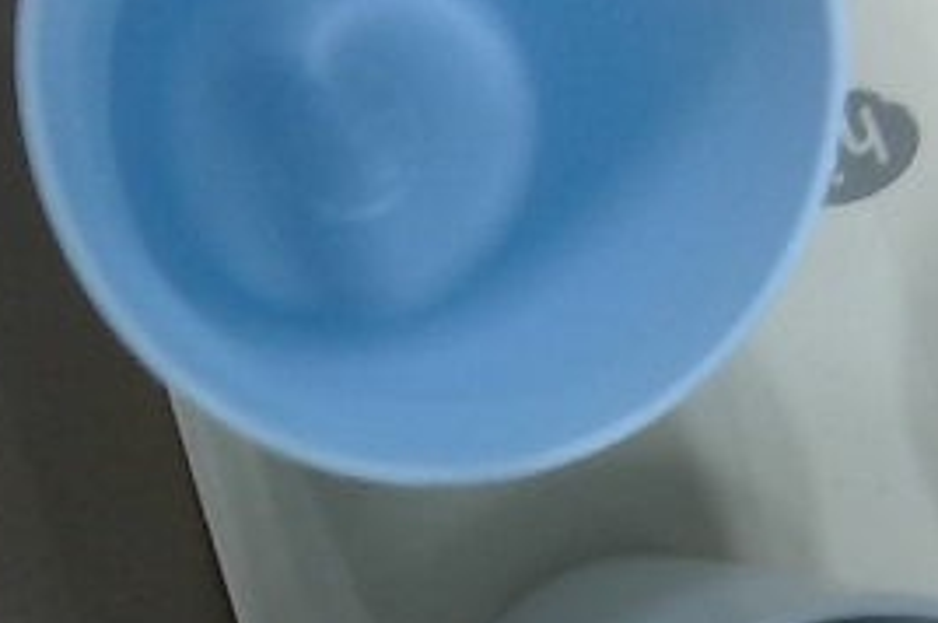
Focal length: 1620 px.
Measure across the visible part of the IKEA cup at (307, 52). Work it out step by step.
True span ≈ 7.7 cm
Opposite edges: (19, 52), (841, 52)
Apparent span = 841 − 19 = 822 px
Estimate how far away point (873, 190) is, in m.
0.24
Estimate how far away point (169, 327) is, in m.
0.16
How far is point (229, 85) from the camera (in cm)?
22.4
